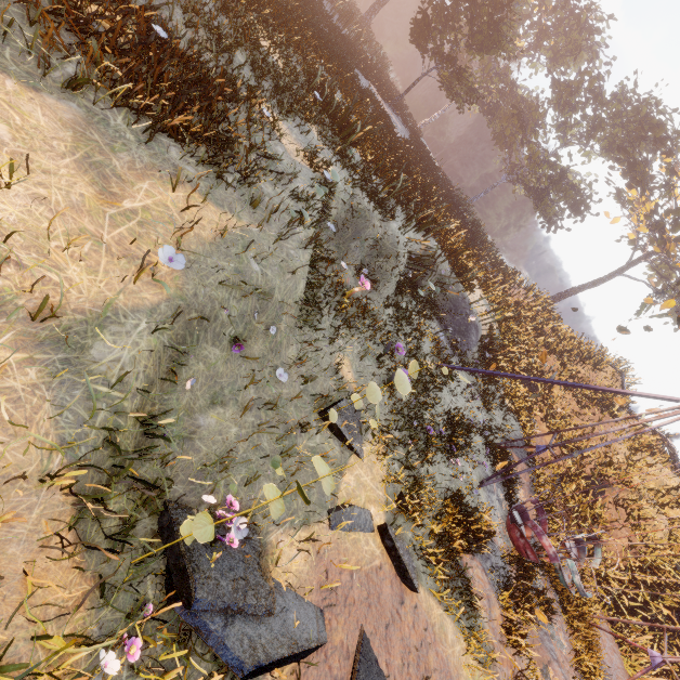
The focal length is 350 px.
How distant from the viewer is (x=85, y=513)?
2411mm

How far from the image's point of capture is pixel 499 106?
3899cm

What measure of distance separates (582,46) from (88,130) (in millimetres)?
50361

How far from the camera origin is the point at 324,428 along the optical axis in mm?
5530

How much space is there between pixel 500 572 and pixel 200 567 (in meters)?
8.30

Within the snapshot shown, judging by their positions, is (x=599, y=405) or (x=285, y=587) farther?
(x=599, y=405)

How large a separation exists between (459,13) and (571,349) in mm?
22728

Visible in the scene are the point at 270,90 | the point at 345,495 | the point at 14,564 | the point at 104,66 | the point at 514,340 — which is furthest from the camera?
the point at 514,340

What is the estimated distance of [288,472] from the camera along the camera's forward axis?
476 centimetres

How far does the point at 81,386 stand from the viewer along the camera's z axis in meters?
2.52

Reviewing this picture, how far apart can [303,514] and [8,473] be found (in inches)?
134

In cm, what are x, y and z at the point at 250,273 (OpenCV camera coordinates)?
(-116, -86, 448)

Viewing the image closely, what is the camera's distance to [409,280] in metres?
12.7

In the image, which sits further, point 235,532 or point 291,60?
point 291,60

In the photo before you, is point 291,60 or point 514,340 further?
point 514,340

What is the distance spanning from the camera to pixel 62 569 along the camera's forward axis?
237cm

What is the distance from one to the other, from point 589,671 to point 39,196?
1528 cm

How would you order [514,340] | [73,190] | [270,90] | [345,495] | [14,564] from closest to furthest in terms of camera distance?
[14,564], [73,190], [345,495], [270,90], [514,340]

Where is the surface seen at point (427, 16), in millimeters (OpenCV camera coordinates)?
(5429, -20143, 21629)

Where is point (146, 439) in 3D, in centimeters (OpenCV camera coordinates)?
(-199, 102, 355)

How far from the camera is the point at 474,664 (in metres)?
6.07

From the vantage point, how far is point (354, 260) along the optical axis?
9.65 meters

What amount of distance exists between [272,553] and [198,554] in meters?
1.32
